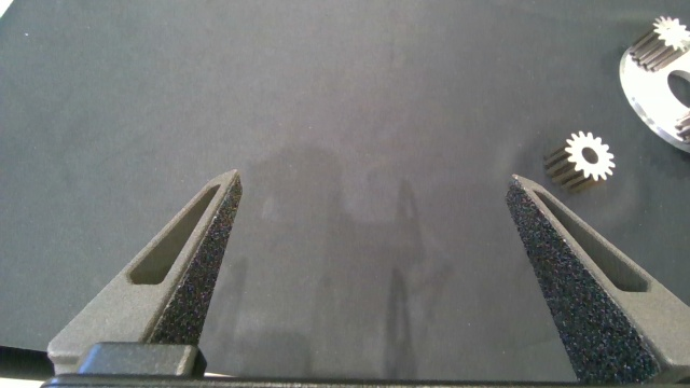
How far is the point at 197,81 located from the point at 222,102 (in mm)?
26

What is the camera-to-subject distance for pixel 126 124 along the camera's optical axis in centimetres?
23.3

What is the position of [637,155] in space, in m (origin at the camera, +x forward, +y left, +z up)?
(0.311, -0.263, 0.034)

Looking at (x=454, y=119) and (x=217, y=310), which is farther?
(x=454, y=119)

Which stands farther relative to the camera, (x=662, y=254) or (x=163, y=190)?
(x=662, y=254)

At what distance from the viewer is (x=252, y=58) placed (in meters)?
0.271

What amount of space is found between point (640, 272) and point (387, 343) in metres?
0.161

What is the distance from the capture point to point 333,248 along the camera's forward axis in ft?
0.757

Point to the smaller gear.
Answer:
[588,154]

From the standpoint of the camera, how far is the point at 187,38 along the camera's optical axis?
26.7 centimetres

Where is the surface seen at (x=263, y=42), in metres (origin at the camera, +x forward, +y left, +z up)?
(0.279, 0.065, 0.121)

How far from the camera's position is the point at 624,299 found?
0.073m

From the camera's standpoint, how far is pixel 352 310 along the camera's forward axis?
0.719 feet

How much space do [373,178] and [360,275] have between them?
0.070 m

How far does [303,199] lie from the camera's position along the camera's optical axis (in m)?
0.239

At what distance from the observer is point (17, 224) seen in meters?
0.201

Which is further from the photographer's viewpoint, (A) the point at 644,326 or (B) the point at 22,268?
(B) the point at 22,268

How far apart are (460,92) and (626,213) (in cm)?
16.9
